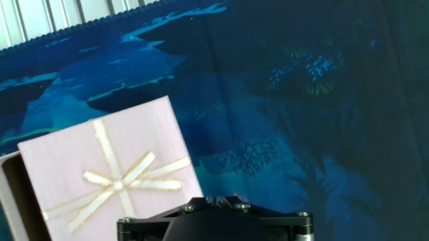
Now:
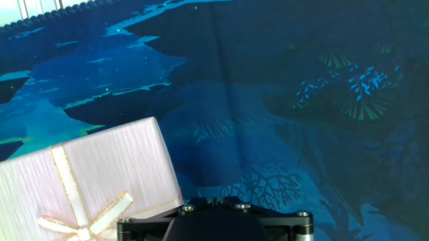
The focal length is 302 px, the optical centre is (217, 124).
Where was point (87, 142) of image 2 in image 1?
[119, 116]
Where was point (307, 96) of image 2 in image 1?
[277, 79]
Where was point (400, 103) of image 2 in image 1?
[344, 81]
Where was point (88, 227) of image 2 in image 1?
[121, 180]
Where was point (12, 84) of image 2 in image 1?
[41, 84]
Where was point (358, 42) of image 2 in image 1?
[310, 39]
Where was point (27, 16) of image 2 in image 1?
[55, 30]
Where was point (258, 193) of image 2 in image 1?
[246, 157]
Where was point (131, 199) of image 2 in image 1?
[154, 157]
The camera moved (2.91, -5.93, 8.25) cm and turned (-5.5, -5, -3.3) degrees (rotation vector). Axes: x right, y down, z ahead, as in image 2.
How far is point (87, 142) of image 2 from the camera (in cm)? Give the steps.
Same point in image 1: (119, 116)
Lens distortion: small
Without the rotation = (119, 116) rotated by (5.5, 5, 3.3) degrees = (148, 83)
Parallax in x = 148 − 87 = 61 px
Pixels from centre = 148 − 217 = -69 px
Depth = (focal length × move right − pixels from centre × move ahead) ÷ parallax = (302 × 2.91 − (-69) × 8.25) ÷ 61 = (878.82 − (-569.25)) ÷ 61 = 1448.07 ÷ 61 = 23.7 cm
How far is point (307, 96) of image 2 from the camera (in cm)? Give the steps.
Same point in image 1: (277, 79)
Lens distortion: small
Without the rotation = (277, 79) rotated by (5.5, 5, 3.3) degrees = (310, 52)
Parallax in y = 52 − 96 = -44 px
Pixels from centre = 52 − 124 = -72 px
Depth = (focal length × move down − pixels from centre × move ahead) ÷ parallax = (302 × (-5.93) − (-72) × 8.25) ÷ (-44) = (-1790.86 − (-594)) ÷ (-44) = -1196.86 ÷ (-44) = 27.2 cm
